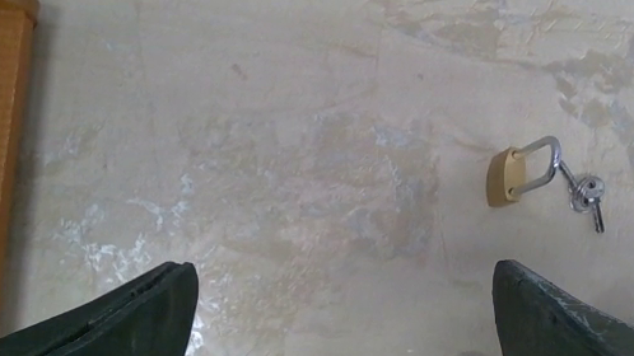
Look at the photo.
Suppose you drive the end effector forward by 30 centimeters. Would you still come up short of the brass padlock?
No
My fingers vs the brass padlock: how far apart, left to right? Give it in centimeters. Round it.
Right 8 centimeters
